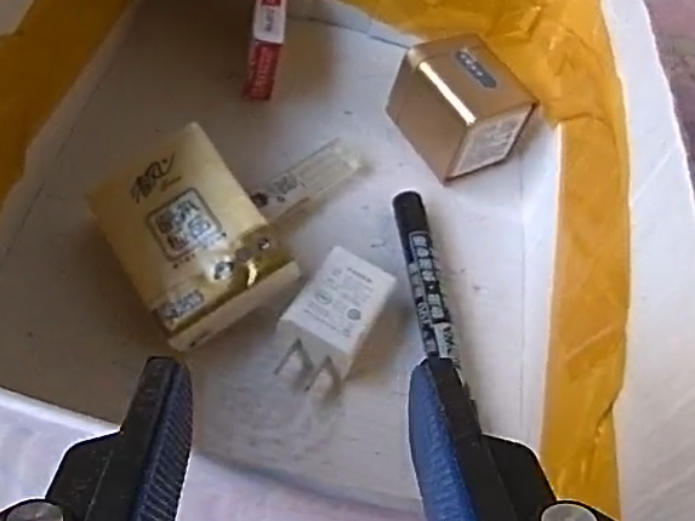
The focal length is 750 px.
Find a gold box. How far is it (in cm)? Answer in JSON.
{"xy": [459, 109], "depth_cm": 32.3}
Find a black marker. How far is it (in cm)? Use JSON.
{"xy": [431, 280], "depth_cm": 30.1}
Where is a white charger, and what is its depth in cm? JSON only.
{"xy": [340, 315], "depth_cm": 27.0}
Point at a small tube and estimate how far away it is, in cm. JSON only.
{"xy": [319, 176], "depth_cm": 33.3}
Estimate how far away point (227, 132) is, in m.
0.349
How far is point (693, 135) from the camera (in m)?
0.419
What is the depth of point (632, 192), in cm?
23.9
